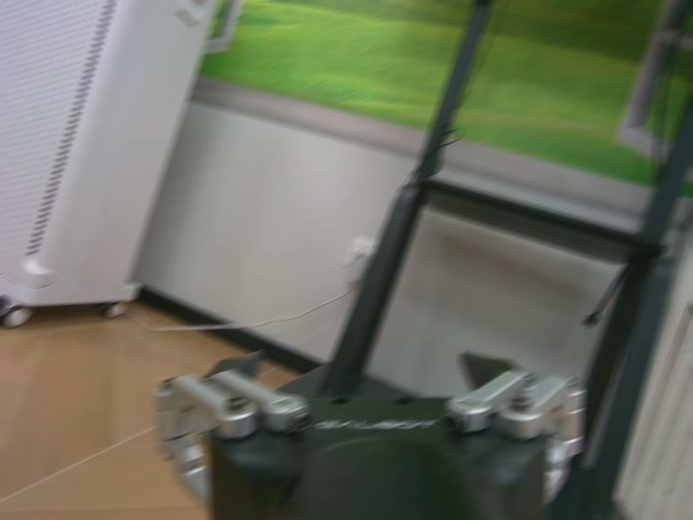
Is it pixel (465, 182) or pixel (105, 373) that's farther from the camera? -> pixel (465, 182)
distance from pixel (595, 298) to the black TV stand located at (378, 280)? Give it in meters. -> approximately 0.562 m
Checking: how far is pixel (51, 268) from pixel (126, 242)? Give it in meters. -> approximately 0.205 m
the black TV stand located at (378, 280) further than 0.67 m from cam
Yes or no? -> yes
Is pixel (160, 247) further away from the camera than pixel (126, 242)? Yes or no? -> yes
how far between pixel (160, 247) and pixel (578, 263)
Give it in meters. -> approximately 1.231 m
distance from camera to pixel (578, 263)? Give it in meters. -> approximately 1.058 m
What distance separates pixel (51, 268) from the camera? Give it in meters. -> approximately 0.917 m
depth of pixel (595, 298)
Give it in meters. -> approximately 1.045 m
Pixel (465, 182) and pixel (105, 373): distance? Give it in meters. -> approximately 0.964 m
